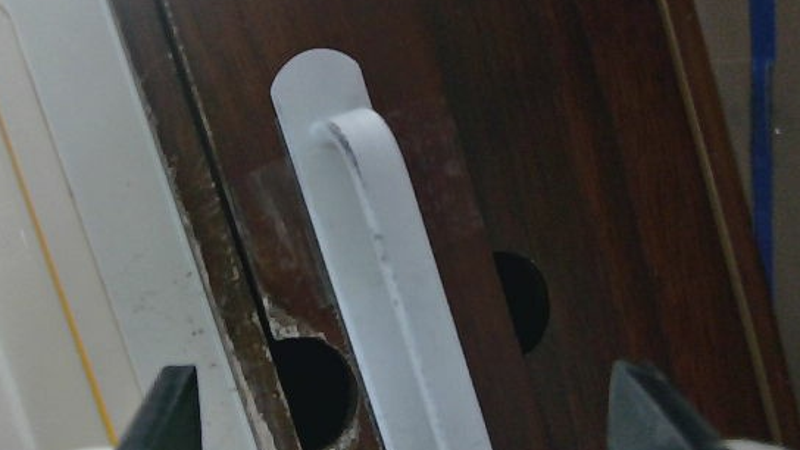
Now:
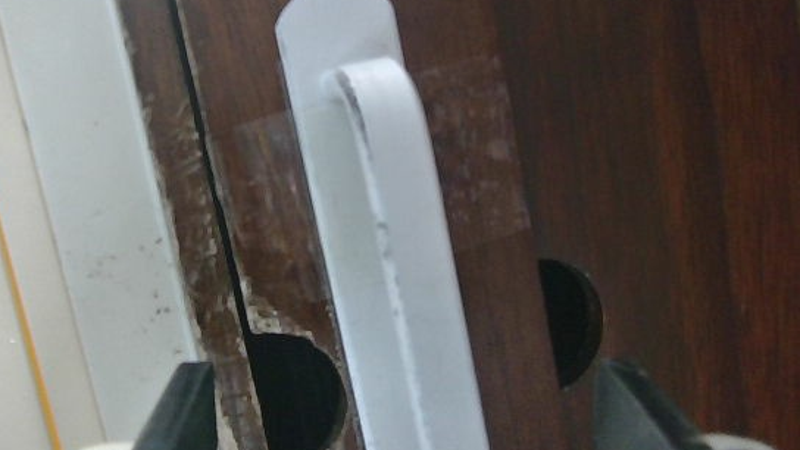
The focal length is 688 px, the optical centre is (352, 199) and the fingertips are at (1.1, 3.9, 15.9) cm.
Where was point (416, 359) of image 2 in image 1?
[416, 337]
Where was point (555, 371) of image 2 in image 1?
[517, 341]
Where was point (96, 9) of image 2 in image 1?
[121, 91]
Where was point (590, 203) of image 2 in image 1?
[527, 203]
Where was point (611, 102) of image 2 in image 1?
[533, 121]
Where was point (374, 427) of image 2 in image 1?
[382, 403]
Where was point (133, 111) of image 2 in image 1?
[159, 170]
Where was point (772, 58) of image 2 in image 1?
[651, 72]
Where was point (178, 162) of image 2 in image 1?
[201, 208]
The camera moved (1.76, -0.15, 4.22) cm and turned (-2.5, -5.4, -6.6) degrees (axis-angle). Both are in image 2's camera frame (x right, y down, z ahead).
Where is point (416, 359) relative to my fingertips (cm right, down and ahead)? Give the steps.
In image 1: (416, 337)
Lens distortion: small
Without the rotation = (416, 337) rotated by (2.5, 5.4, 6.6) degrees = (467, 318)
Parallax in x = 467 − 416 = 51 px
Pixels from centre = 467 − 352 = 115 px
Depth = (focal length × move right − pixels from centre × move ahead) / parallax = (688 × 1.76 − 115 × 4.22) / 51 = (1210.88 − 485.3) / 51 = 725.58 / 51 = 14.2 cm
Right of the camera = (x − centre x) × depth / focal length = (416 − 352) × 14.2 / 688 = 1.3 cm
Down from the camera = (y − centre y) × depth / focal length = (359 − 199) × 14.2 / 688 = 3.3 cm
From the fingertips = (right, down, depth) − fingertips = (1.3, 3.3, 14.2) − (1.1, 3.9, 15.9) = (0.2, -0.6, -1.7) cm
Is that point where the fingertips would close? yes
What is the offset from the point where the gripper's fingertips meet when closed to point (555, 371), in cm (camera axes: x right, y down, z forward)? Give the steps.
In image 1: (517, 341)
Lens distortion: small
Without the rotation = (517, 341) rotated by (2.5, 5.4, 6.6) degrees = (569, 335)
Parallax in y = 335 − 371 = -36 px
Pixels from centre = 335 − 199 = 136 px
Depth = (focal length × move down − pixels from centre × move ahead) / parallax = (688 × (-0.15) − 136 × 4.22) / (-36) = (-103.2 − 573.92) / (-36) = -677.12 / (-36) = 18.8 cm
Right of the camera = (x − centre x) × depth / focal length = (555 − 352) × 18.8 / 688 = 5.5 cm
Down from the camera = (y − centre y) × depth / focal length = (371 − 199) × 18.8 / 688 = 4.7 cm
From the fingertips = (right, down, depth) − fingertips = (5.5, 4.7, 18.8) − (1.1, 3.9, 15.9) = (4.4, 0.8, 2.9) cm
Is that point where the fingertips would close? no
